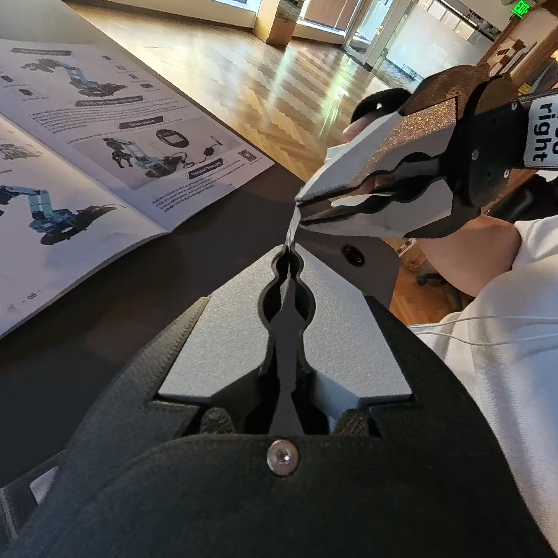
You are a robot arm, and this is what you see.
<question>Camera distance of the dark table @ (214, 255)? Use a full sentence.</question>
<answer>Relative to the camera, the dark table @ (214, 255) sits at a depth of 24.2 centimeters.</answer>
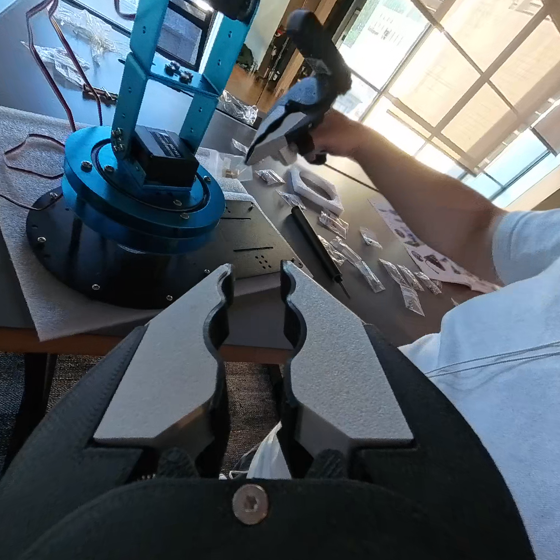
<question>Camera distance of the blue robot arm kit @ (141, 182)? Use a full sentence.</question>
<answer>Relative to the camera, the blue robot arm kit @ (141, 182) sits at a depth of 21.3 centimeters.</answer>
